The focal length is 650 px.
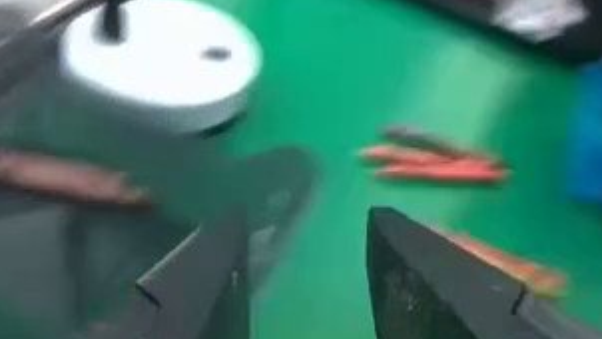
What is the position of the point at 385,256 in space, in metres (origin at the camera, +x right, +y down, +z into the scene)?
(0.012, 0.012, 0.095)

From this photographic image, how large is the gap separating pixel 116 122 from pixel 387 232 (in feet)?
0.880

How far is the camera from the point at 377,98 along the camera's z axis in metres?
0.495

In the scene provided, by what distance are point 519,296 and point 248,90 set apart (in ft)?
1.164

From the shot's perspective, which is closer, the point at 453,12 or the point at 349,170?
the point at 349,170

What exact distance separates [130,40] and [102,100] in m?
0.088

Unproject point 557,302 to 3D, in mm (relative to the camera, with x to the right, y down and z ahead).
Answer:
(147, 76, 391)

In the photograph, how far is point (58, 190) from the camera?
0.339m

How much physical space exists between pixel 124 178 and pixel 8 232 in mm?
66

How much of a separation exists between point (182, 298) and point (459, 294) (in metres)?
0.031

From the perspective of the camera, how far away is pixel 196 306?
0.070 meters

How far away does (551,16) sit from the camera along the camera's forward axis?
24.56 inches

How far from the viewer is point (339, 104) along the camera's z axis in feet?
1.568

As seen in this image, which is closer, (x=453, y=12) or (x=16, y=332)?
(x=16, y=332)

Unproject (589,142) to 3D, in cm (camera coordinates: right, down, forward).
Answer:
(18.8, -1.8, 43.9)

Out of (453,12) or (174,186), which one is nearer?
(174,186)

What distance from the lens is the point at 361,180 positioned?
1.386ft

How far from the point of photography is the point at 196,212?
0.346 metres

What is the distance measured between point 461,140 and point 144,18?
244 mm

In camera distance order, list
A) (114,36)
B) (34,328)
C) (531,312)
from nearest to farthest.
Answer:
(531,312) < (34,328) < (114,36)

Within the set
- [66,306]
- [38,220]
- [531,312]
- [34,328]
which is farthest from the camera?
[38,220]

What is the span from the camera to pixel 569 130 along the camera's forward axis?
535 mm

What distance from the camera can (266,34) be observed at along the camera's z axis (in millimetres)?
521
